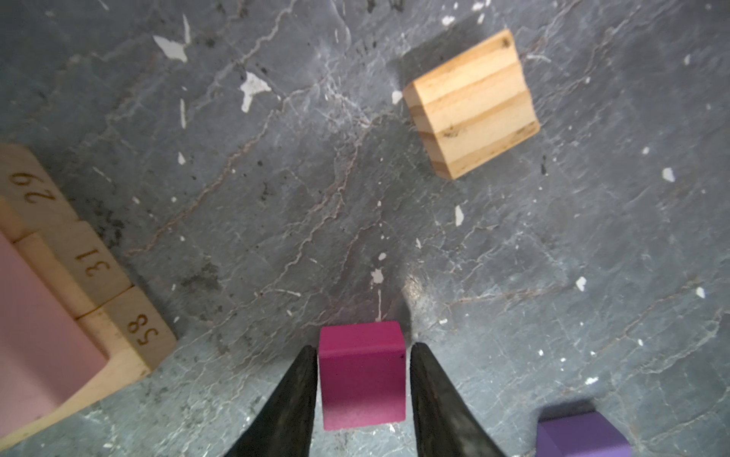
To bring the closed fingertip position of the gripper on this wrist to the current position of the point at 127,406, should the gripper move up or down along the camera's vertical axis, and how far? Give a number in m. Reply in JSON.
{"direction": "down", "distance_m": 0.017}

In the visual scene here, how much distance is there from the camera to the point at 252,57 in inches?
3.09

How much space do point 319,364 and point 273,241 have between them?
4.2 cm

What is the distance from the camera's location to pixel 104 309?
76 mm

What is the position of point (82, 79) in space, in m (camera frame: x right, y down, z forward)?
(-0.084, -0.037, 0.076)

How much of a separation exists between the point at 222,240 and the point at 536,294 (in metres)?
0.123

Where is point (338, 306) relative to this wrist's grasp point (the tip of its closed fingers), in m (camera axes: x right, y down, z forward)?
(-0.009, -0.019, 0.004)

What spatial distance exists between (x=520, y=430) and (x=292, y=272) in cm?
12.5

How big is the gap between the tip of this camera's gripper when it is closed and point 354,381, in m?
0.008

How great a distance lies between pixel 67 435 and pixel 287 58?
155mm

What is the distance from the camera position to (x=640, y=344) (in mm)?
115

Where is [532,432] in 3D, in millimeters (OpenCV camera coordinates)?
(79, 95, 120)

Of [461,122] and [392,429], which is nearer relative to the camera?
[461,122]

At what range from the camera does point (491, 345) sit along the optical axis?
108 millimetres

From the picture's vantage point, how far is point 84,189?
0.081 meters

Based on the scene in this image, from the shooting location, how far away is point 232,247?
90 millimetres

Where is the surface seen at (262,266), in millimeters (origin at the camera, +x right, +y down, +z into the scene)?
(-37, 17, 92)

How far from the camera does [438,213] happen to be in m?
0.094

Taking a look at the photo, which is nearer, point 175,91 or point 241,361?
point 175,91

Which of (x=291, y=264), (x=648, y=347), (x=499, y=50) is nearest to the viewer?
(x=499, y=50)

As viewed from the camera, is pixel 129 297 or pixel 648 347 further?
pixel 648 347

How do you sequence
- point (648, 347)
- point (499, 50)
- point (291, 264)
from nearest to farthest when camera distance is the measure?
point (499, 50), point (291, 264), point (648, 347)

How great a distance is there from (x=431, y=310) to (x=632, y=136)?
0.317 feet

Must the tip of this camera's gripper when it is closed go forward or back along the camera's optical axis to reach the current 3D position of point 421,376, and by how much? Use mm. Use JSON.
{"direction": "back", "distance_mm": 17}

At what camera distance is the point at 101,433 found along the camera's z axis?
0.326ft

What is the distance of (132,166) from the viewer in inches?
3.21
